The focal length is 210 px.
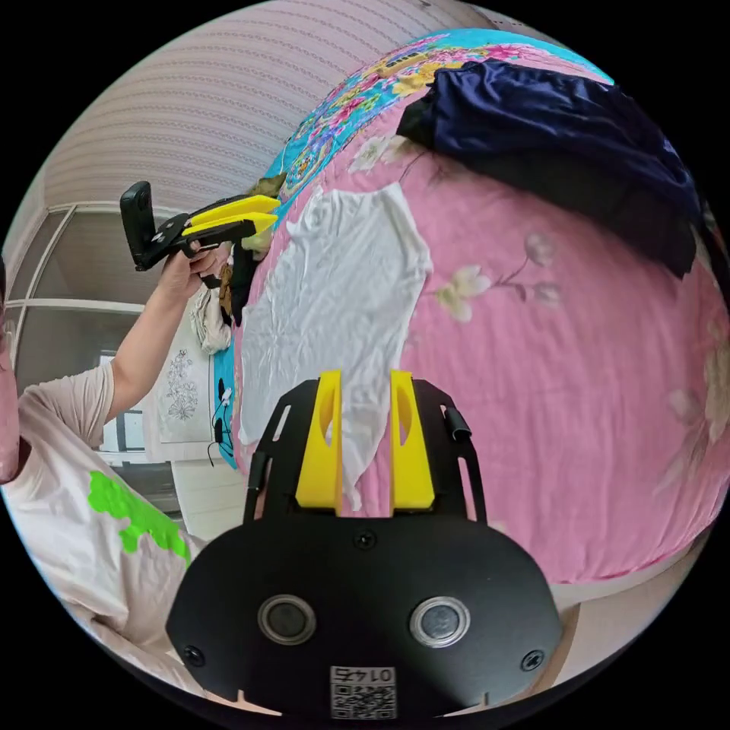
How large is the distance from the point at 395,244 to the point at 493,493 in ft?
1.044

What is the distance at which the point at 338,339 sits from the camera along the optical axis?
1.117 feet

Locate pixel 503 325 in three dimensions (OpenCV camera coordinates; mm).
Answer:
(126, -43, 167)

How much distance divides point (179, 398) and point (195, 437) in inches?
10.58

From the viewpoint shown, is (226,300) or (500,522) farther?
(226,300)

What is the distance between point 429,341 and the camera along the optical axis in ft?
0.723

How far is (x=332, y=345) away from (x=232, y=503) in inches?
66.13

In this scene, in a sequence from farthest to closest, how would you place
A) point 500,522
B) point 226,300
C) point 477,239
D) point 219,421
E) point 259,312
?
point 219,421 → point 226,300 → point 259,312 → point 477,239 → point 500,522

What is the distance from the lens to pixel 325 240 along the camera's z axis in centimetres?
39.6

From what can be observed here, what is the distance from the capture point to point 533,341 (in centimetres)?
14.9

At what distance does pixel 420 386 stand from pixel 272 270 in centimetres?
67.2

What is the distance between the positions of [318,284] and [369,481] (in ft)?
1.218

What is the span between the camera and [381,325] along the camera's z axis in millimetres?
271

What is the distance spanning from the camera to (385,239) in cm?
27.5

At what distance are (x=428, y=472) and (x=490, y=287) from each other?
0.189 m

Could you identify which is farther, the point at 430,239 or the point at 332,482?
the point at 430,239

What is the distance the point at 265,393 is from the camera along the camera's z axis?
1.776 ft

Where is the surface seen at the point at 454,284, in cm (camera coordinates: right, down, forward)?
(9.4, -9.4, 20.3)

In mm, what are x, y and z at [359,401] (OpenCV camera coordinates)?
(-9, 38, 288)

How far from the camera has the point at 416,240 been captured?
9.37 inches

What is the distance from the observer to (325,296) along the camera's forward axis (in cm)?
38.6

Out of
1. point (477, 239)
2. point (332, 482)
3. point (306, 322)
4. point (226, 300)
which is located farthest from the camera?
point (226, 300)

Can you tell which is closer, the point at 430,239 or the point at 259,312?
the point at 430,239
